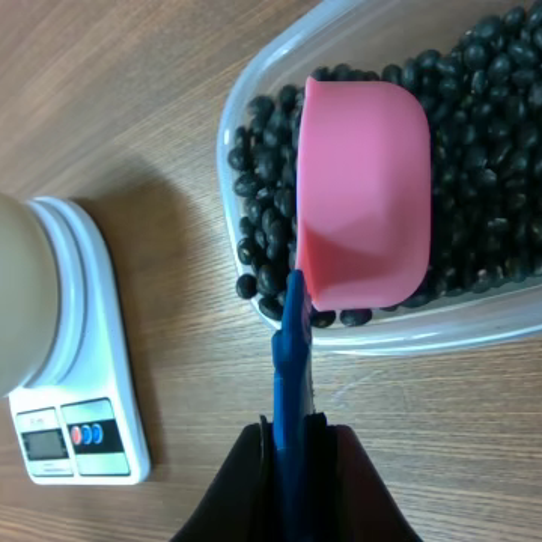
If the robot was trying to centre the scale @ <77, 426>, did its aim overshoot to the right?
Yes.

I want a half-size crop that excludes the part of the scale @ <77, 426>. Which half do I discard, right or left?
Left.

